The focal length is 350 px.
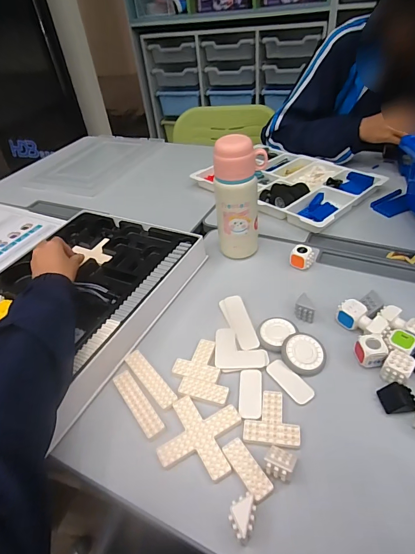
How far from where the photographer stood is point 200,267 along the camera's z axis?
2.092 ft

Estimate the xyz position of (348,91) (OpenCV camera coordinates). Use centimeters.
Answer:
(36.8, -48.3, 91.4)

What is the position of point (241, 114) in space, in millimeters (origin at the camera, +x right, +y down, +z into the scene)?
(120, -577, 1249)

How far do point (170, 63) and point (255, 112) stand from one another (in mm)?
1357

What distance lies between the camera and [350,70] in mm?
879

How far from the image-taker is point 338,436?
1.314 feet

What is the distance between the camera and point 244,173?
0.551m

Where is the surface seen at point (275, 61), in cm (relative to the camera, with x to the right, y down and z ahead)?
(39.5, -124.3, 202.5)

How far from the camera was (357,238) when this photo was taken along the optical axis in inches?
26.91

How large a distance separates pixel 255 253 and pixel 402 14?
614 mm

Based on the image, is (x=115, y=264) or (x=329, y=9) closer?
(x=115, y=264)

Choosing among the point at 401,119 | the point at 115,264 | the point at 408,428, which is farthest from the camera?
the point at 401,119

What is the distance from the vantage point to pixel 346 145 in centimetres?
88.2

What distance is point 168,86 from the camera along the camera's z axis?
2.338m

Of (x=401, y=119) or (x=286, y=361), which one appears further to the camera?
(x=401, y=119)

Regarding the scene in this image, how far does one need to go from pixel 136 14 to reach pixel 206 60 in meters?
0.487

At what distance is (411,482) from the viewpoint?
1.190 feet

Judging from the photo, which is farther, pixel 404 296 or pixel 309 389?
pixel 404 296

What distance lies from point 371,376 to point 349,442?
0.304 ft

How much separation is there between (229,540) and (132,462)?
130mm

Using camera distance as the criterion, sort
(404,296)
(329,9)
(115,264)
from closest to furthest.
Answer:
1. (404,296)
2. (115,264)
3. (329,9)

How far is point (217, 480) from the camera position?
37.2 cm

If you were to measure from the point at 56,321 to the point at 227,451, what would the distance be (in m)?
0.250
